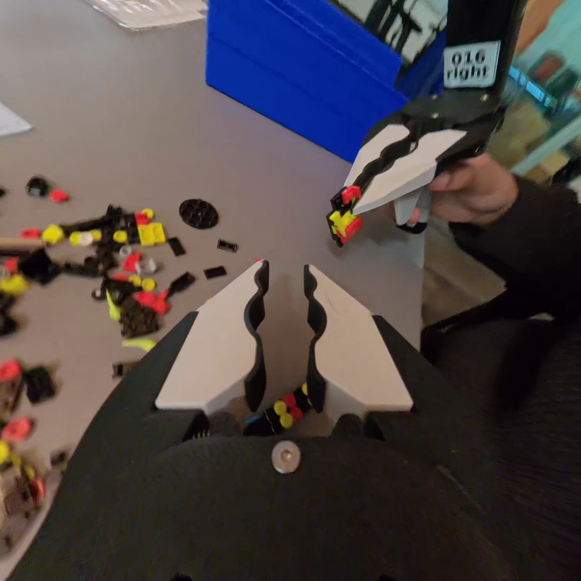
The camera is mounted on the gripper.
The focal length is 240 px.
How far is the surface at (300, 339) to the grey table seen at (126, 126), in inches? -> Roughly 9.9 in.
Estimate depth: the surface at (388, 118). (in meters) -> 0.222 m or so.
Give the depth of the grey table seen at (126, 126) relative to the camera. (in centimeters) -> Around 22.7 cm.
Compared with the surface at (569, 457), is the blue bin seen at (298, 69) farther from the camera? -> yes
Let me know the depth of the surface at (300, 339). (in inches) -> It's roughly 7.8 in from the lens.
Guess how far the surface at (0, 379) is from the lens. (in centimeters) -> Looks like 11.6 cm.
